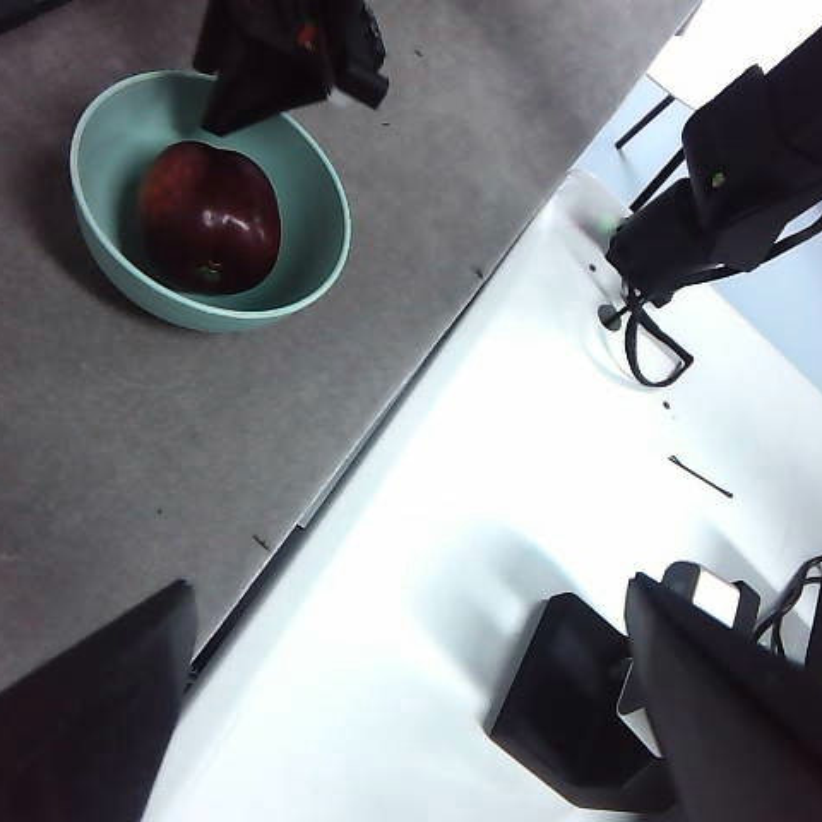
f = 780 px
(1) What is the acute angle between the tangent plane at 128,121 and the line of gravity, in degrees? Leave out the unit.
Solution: 24
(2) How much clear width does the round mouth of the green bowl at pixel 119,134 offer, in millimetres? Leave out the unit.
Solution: 116
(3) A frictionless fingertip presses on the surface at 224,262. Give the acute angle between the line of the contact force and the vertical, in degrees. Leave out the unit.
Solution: 67
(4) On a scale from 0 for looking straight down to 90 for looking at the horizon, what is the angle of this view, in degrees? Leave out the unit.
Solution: 37
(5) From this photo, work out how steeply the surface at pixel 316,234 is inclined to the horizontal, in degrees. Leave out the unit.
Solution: 64
